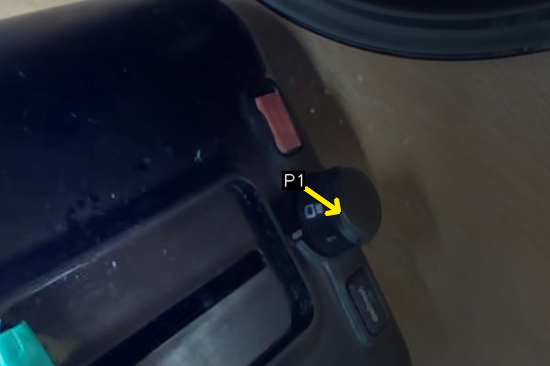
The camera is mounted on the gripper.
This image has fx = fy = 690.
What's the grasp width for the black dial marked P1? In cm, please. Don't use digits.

four centimetres

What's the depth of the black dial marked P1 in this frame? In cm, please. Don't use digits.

twenty-nine centimetres

